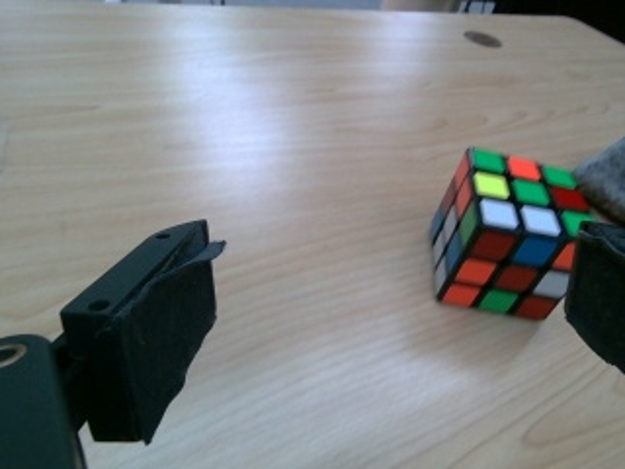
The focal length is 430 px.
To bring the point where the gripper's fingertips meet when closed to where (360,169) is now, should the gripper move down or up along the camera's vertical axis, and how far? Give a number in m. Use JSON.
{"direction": "up", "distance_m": 0.051}

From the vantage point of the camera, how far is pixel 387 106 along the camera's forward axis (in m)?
0.345

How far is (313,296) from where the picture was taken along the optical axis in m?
0.202

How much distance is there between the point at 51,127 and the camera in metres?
0.271

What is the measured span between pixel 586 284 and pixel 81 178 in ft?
0.804

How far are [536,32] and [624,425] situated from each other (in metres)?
0.545

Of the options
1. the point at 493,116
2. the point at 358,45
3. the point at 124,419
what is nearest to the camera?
the point at 124,419

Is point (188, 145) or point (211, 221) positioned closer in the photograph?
point (211, 221)

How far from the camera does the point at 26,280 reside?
0.633 feet

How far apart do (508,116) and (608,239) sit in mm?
323

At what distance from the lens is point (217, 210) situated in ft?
0.776

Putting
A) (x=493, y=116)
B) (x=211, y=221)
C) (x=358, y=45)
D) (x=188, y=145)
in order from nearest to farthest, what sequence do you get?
(x=211, y=221)
(x=188, y=145)
(x=493, y=116)
(x=358, y=45)

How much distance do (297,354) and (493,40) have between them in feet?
1.593

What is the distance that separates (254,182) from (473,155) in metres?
0.126

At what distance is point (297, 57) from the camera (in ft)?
1.271

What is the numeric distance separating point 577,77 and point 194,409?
510 millimetres

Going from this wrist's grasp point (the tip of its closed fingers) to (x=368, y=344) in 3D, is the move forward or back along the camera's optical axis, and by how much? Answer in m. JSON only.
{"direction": "forward", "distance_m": 0.074}

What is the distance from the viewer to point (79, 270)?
0.652 feet

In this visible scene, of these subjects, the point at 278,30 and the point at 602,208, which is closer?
the point at 602,208

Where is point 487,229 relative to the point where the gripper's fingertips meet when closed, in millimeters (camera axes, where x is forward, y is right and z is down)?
(54, 52, -9)

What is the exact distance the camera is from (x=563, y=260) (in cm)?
17.2

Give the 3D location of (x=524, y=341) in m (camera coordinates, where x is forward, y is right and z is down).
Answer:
(0.196, 0.102, 0.051)

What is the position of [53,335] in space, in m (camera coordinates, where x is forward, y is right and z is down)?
(0.174, -0.101, 0.040)

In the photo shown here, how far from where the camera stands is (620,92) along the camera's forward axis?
17.29 inches

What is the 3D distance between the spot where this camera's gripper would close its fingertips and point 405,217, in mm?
143

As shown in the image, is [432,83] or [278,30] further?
[278,30]

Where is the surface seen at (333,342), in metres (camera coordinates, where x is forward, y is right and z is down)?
(0.186, 0.009, 0.048)
